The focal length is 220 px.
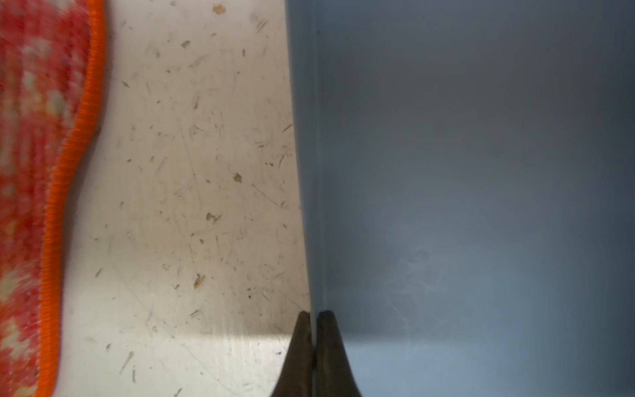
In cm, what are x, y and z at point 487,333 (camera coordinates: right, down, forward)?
(7.9, 5.9, 10.2)

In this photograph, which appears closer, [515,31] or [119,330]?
[515,31]

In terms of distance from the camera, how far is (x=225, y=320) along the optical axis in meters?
0.116

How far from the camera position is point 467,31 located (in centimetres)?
9.8

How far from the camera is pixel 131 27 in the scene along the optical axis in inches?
4.43

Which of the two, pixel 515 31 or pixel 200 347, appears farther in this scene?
pixel 200 347

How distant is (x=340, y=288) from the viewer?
0.381 ft

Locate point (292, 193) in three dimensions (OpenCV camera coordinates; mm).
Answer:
(-12, -2, 113)

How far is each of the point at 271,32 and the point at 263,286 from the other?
120mm

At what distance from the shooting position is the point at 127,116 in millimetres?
114

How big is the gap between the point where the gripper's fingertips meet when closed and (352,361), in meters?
0.042

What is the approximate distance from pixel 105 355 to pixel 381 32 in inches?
8.24

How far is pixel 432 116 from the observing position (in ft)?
0.334

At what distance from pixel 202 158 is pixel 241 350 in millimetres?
96

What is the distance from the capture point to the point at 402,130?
0.104 m

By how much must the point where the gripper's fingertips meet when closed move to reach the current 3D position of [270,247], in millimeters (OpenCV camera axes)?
(-24, -26, 19)

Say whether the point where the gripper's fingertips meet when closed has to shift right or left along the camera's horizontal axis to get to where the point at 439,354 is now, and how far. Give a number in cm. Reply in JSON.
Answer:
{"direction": "right", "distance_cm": 6.0}

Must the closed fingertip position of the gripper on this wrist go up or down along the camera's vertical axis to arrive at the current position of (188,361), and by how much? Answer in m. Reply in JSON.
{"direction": "down", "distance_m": 0.031}

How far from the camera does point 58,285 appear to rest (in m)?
0.116

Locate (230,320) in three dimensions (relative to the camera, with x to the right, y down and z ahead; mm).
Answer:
(-45, 61, 116)

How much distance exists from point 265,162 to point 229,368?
0.340ft

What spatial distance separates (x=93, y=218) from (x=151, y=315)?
0.057 meters

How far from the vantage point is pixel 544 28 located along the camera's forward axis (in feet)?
0.316

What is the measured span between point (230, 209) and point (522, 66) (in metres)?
0.150
